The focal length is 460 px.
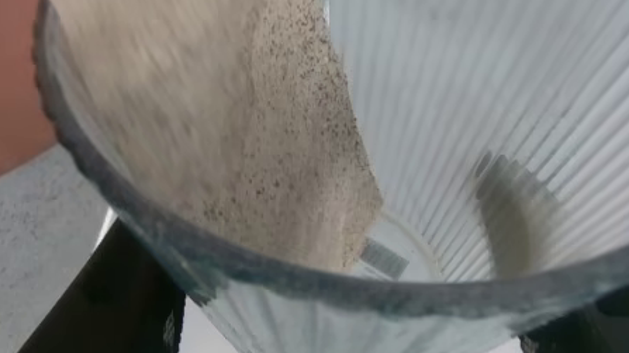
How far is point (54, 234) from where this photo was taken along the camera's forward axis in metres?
0.279

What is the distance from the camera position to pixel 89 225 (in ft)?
1.068

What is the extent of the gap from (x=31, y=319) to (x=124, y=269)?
29.6 cm

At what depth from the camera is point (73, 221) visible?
0.970 ft

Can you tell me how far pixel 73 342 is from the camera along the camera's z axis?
0.069 metres

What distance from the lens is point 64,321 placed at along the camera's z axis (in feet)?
0.235

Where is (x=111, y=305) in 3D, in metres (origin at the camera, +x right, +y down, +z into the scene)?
(-0.034, 0.022, 0.076)

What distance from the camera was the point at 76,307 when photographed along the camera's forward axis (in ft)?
0.244

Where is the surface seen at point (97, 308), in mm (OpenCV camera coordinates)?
(-36, 22, 75)

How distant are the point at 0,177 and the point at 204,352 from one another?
24.3 centimetres

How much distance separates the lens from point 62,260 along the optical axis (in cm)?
31.1

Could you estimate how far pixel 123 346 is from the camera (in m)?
0.071

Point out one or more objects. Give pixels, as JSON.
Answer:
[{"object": "powder", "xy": [232, 113]}, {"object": "cup", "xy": [519, 141]}]
